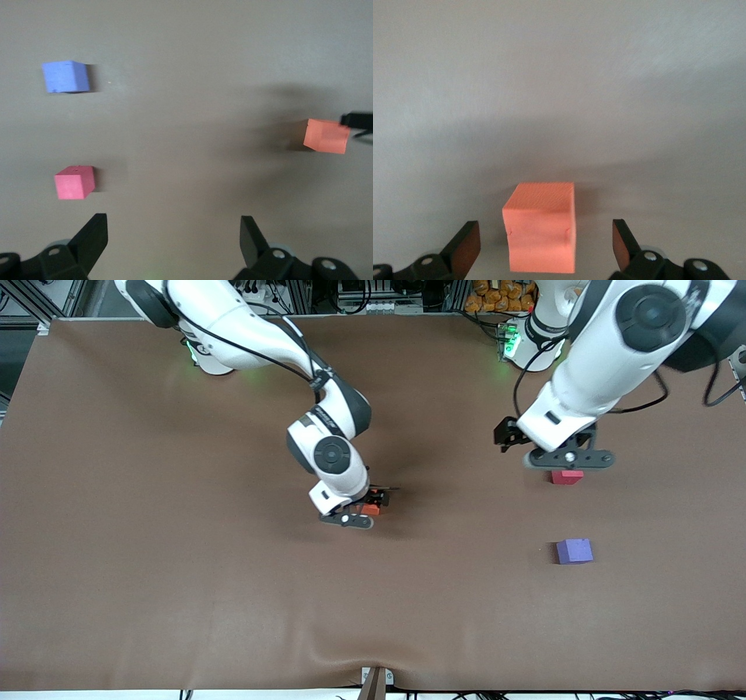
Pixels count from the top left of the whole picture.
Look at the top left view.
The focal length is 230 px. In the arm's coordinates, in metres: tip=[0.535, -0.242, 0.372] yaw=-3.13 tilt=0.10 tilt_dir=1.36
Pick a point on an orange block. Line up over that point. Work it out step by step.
Orange block: pixel (326, 136)
Where the gripper would land: (187, 140)
Gap right in the picture ≈ 0.290 m
Gap up in the picture ≈ 0.014 m
Picture right, in the arm's axes = (cos(yaw), sin(yaw)) = (cos(-3.13), sin(-3.13)) = (-1.000, -0.012)
Picture up, in the arm's axes = (-sin(yaw), cos(yaw)) = (0.012, -1.000)
Move = gap right × picture right + gap up × picture up = 0.290 × (-1.000, -0.012) + 0.014 × (0.012, -1.000) = (-0.290, -0.017) m
Goal = tip + move = (0.535, -0.242) + (-0.290, -0.017) = (0.245, -0.259) m
Distance to move = √((-0.290)² + (-0.017)²) = 0.290 m
Lined up already (within 0.02 m)? 0.290 ≥ 0.02, so no
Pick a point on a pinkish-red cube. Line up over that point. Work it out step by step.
Pinkish-red cube: pixel (73, 182)
Where the gripper would land: (187, 140)
Gap right in the picture ≈ -0.255 m
Gap up in the picture ≈ -0.084 m
Picture right, in the arm's axes = (cos(yaw), sin(yaw)) = (cos(-3.13), sin(-3.13)) = (-1.000, -0.012)
Picture up, in the arm's axes = (-sin(yaw), cos(yaw)) = (0.012, -1.000)
Move = gap right × picture right + gap up × picture up = -0.255 × (-1.000, -0.012) + (-0.084) × (0.012, -1.000) = (0.254, 0.087) m
Goal = tip + move = (0.535, -0.242) + (0.254, 0.087) = (0.789, -0.155) m
Distance to move = √(0.254² + 0.087²) = 0.268 m
Lined up already (within 0.02 m)? 0.268 ≥ 0.02, so no
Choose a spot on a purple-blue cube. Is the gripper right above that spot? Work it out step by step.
Purple-blue cube: pixel (66, 76)
Where the gripper would land: (187, 140)
Gap right in the picture ≈ -0.239 m
Gap up in the picture ≈ 0.145 m
Picture right, in the arm's axes = (cos(yaw), sin(yaw)) = (cos(-3.13), sin(-3.13)) = (-1.000, -0.012)
Picture up, in the arm's axes = (-sin(yaw), cos(yaw)) = (0.012, -1.000)
Move = gap right × picture right + gap up × picture up = -0.239 × (-1.000, -0.012) + 0.145 × (0.012, -1.000) = (0.241, -0.142) m
Goal = tip + move = (0.535, -0.242) + (0.241, -0.142) = (0.776, -0.384) m
Distance to move = √(0.241² + (-0.142)²) = 0.280 m
Lined up (within 0.02 m)? 0.280 ≥ 0.02, so no
